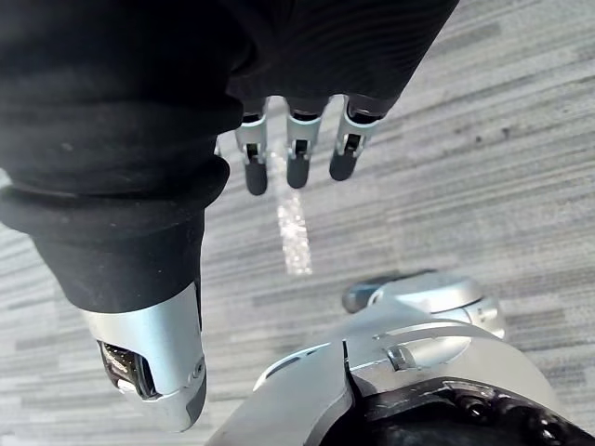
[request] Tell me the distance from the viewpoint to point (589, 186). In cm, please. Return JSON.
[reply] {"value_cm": 46.1}
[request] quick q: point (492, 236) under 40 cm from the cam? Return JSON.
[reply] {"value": false}
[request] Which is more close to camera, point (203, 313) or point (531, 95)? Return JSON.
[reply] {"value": "point (531, 95)"}
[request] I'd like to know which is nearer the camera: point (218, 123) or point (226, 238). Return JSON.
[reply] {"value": "point (218, 123)"}
